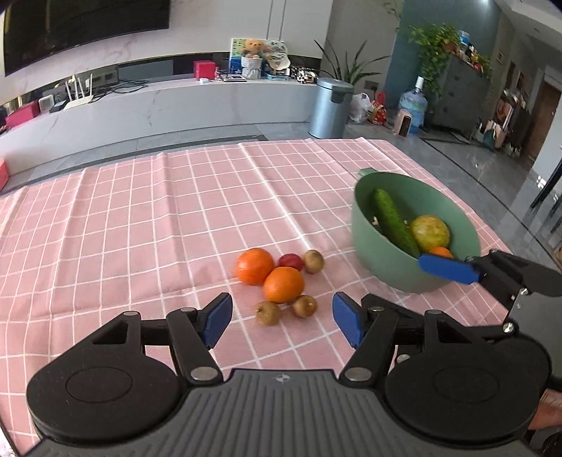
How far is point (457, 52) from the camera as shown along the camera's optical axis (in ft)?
5.65

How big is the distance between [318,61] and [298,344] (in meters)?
2.10

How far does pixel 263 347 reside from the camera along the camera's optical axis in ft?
0.78

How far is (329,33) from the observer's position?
157.7 cm

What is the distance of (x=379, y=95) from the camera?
6.522 ft

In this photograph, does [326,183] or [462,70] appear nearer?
[326,183]

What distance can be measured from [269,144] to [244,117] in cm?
122.5

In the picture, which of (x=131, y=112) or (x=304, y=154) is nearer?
(x=304, y=154)

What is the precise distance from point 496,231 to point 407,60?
5.976ft

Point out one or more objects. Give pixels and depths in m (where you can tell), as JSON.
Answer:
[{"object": "cucumber", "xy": [393, 220], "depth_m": 0.333}, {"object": "small red fruit", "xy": [291, 261]}, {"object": "pink checked cloth", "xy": [141, 218], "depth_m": 0.340}, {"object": "yellow-green round fruit", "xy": [430, 232], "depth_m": 0.320}]

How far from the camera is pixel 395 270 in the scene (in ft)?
0.87

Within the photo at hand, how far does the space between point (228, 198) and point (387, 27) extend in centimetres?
237.2

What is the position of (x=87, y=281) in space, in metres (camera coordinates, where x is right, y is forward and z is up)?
(-0.235, 0.250, -0.057)

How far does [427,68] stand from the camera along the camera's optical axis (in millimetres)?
1884

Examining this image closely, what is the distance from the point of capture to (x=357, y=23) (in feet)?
5.10

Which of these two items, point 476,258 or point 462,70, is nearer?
point 476,258

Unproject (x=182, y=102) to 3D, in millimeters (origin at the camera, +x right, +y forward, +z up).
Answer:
(-601, 1357, 801)

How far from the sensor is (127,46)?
111.5 centimetres
